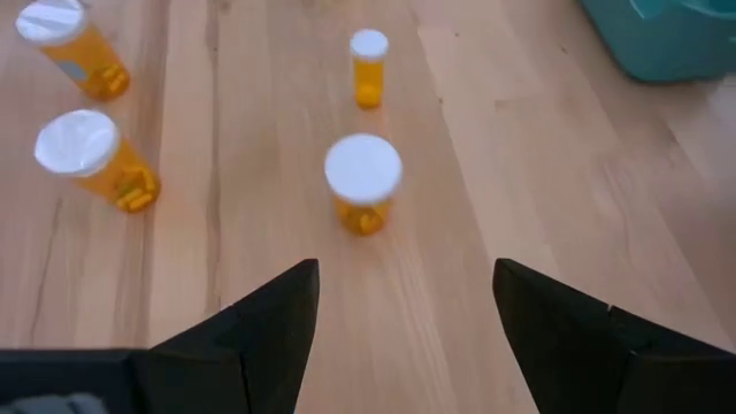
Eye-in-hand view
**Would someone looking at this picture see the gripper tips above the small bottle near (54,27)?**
No

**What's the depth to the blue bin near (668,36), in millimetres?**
284 mm

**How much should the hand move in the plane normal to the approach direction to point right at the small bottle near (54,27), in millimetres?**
Left 235 mm, then up 84 mm

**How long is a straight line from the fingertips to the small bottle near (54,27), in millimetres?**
317 mm

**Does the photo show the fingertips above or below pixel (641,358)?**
Above

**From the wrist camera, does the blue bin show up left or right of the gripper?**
Right

